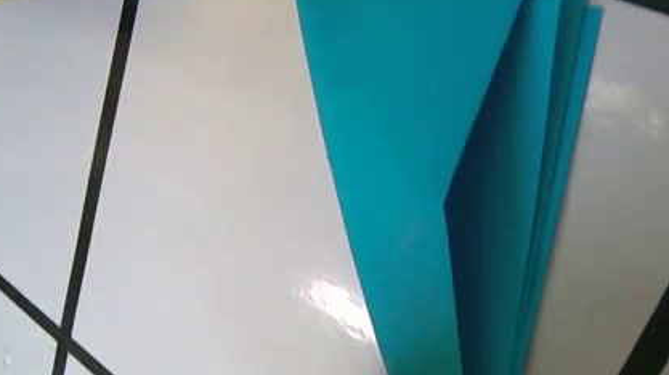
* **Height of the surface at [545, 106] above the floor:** 0.0 cm
